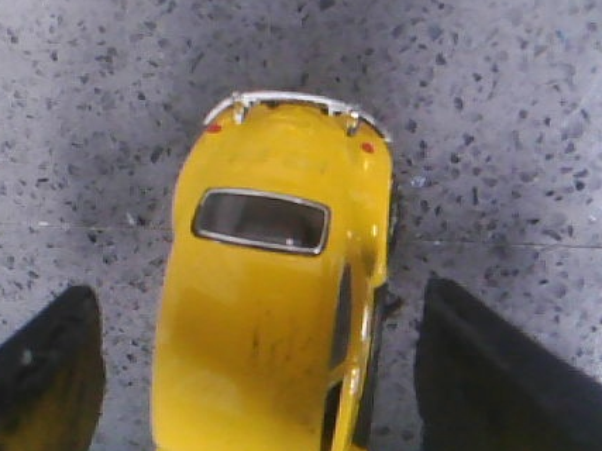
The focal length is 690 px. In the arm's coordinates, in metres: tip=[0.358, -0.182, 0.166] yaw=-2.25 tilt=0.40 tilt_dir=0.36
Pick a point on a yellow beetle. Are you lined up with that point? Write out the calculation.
Yellow beetle: pixel (269, 323)
Where the gripper would land: (265, 348)
Error right in the image ≈ 0.000 m
Error up in the image ≈ 0.004 m
Image right, in the arm's axes = (cos(yaw), sin(yaw)) = (cos(-2.25), sin(-2.25)) = (-0.628, -0.778)
Image up, in the arm's axes = (-sin(yaw), cos(yaw)) = (0.778, -0.628)
Move = error right * image right + error up * image up = 0.000 * (-0.628, -0.778) + 0.004 * (0.778, -0.628) = (0.003, -0.003) m
Target = tip + move = (0.358, -0.182) + (0.003, -0.003) = (0.361, -0.185) m
Distance to move = sqrt(0.003^2 + (-0.003)^2) = 0.004 m
Lined up (within 0.02 m)? 0.004 < 0.02, so yes
